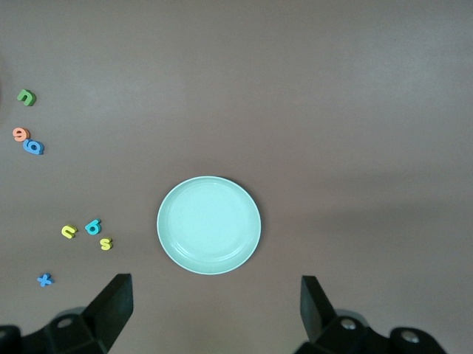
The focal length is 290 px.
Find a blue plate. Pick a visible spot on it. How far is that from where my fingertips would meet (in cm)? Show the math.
Where the fingertips would meet: at (219, 282), depth: about 16.4 cm
Blue plate: at (209, 220), depth: about 56.4 cm
Ahead = object depth - fingertip depth = 56.4 - 16.4 = 40.0 cm
Right of the fingertips: about -4.6 cm
Down from the fingertips: about 2.5 cm
Distance = sqrt(ahead^2 + right^2 + down^2) = sqrt(40.0^2 + (-4.6)^2 + 2.5^2) = 40.3 cm
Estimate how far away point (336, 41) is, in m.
0.499
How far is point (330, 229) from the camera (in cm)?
56.6
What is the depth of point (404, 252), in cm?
57.0
